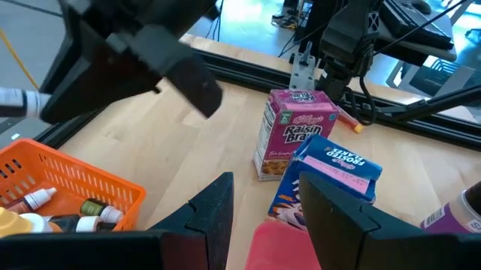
the pink box at x=293, y=131 distance from fingertips: 17.6 centimetres
fingertips to the blue box at x=334, y=169 along approach axis: 8.8 centimetres
the blue box at x=334, y=169 side-to-side offset: right: 6.8 centimetres
